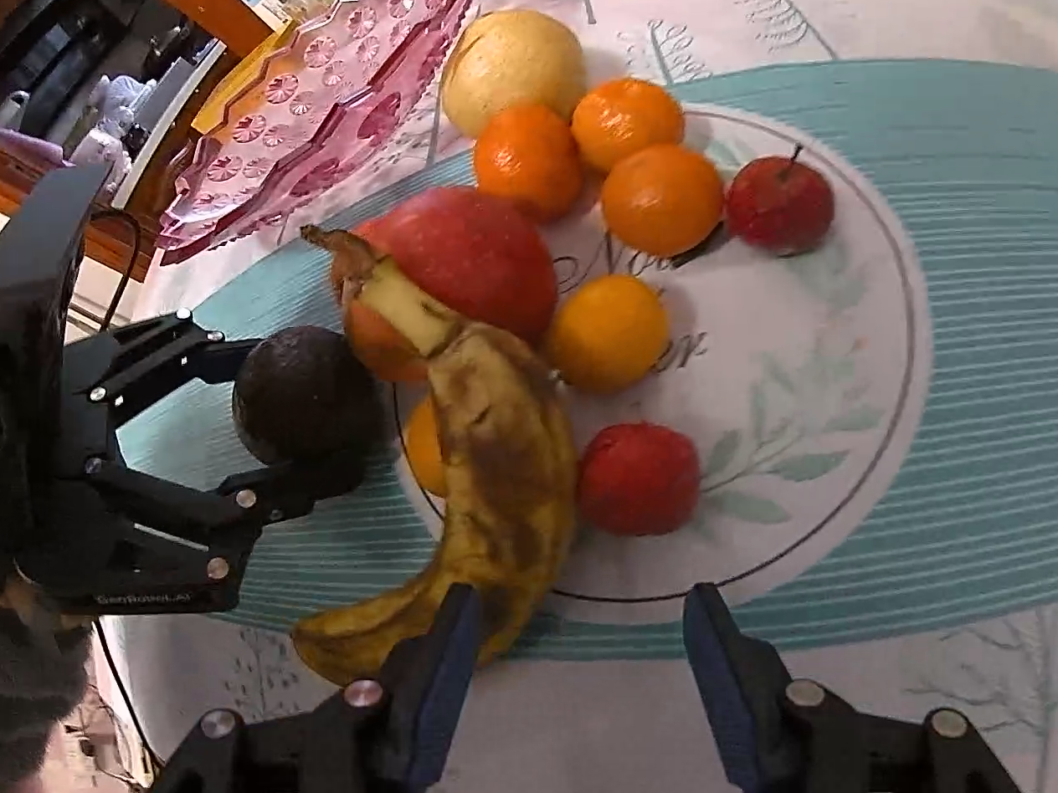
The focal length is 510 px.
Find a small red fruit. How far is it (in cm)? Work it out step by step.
Location: (639, 480)
Edge pixels: (639, 422), (639, 536)
Size in the image = 536 - 422 = 114 px
True size ≈ 3.0 cm
Depth = focal length * true size / size in the image = 510 * 3.0 / 114 = 13.4 cm
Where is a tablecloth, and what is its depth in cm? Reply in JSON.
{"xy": [830, 354], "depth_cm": 13.9}
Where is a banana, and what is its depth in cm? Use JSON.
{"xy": [497, 471], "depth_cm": 11.7}
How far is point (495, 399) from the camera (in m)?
0.114
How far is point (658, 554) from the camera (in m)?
0.146
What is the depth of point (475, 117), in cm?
17.1
